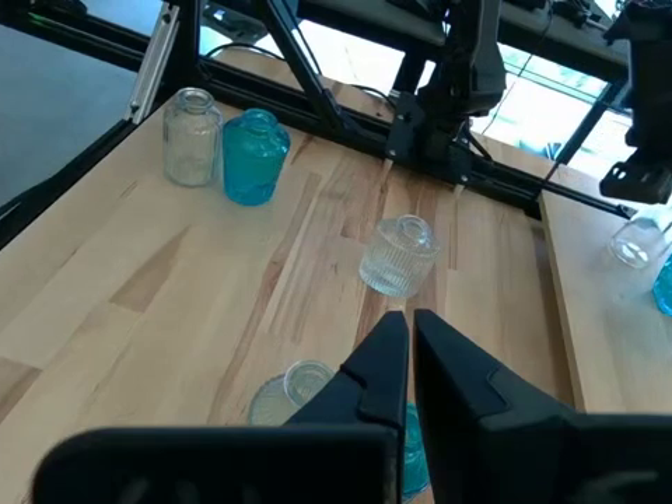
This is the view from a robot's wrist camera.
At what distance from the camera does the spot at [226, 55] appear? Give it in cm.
72.3
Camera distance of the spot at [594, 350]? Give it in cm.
43.1
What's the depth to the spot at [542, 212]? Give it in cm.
59.4
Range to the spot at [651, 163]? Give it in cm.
43.0
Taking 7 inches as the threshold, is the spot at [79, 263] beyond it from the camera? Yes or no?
Yes.
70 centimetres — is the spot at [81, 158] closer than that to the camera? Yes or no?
Yes.
